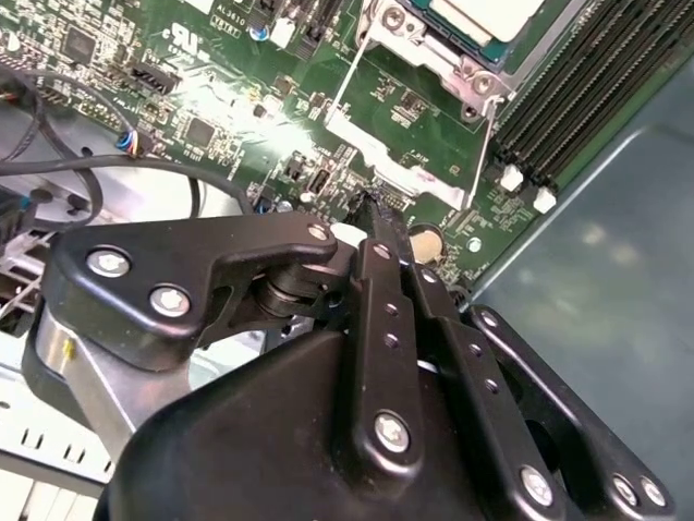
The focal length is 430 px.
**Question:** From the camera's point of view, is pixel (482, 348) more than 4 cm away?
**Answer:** Yep

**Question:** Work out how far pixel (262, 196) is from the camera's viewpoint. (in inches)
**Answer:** Roughly 8.6 in.

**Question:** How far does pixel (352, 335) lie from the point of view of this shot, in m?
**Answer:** It's roughly 0.089 m from the lens.

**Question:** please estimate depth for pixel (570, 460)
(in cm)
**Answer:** Roughly 9.5 cm from the viewpoint.

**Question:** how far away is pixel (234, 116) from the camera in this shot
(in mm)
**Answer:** 198 mm or so.

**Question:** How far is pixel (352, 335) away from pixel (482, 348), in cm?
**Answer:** Somewhere around 3.3 cm.

